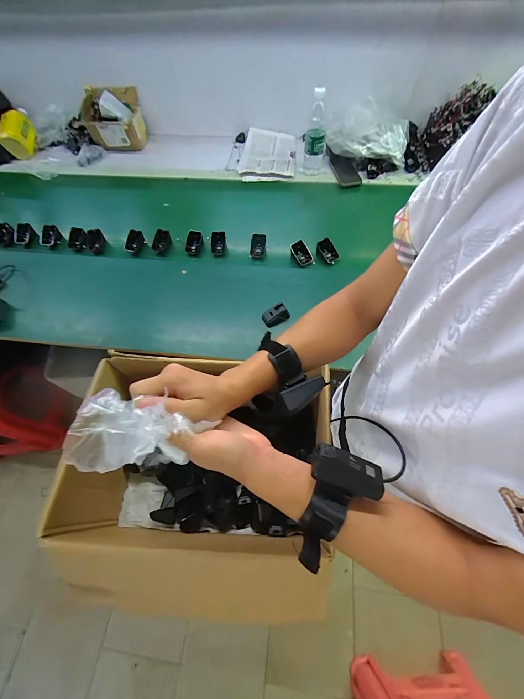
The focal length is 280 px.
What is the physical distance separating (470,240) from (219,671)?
1475 mm

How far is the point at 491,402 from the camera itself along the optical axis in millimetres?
203

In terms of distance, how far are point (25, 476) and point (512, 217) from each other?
1.816 m

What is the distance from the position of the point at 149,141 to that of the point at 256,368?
1.182 metres

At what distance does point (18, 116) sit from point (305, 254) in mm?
1154

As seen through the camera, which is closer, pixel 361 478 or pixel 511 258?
pixel 511 258

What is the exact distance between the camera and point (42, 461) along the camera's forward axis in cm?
131.3

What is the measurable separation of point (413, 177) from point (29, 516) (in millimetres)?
2110

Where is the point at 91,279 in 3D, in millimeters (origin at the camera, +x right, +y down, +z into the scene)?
(-534, -220, 869)

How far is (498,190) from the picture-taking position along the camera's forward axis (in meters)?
0.195

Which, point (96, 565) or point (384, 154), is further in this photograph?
point (384, 154)

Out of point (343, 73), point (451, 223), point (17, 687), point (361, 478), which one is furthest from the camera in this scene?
point (17, 687)

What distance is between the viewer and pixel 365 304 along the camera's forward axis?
0.367 metres

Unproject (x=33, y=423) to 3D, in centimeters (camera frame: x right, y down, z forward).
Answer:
(-99.8, 32.2, 121.3)

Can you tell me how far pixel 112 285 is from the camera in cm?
86.5

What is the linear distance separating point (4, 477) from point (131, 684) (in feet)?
3.227

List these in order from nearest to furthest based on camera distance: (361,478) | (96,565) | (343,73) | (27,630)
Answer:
(361,478) → (96,565) → (343,73) → (27,630)

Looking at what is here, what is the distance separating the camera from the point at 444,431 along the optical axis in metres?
0.246

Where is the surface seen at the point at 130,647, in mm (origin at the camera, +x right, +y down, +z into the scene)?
(-484, 1095, 1018)

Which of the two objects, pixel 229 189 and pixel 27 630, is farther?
pixel 27 630

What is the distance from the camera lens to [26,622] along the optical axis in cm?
112.9

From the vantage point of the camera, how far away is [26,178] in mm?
1023

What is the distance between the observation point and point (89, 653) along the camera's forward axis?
3.639 feet
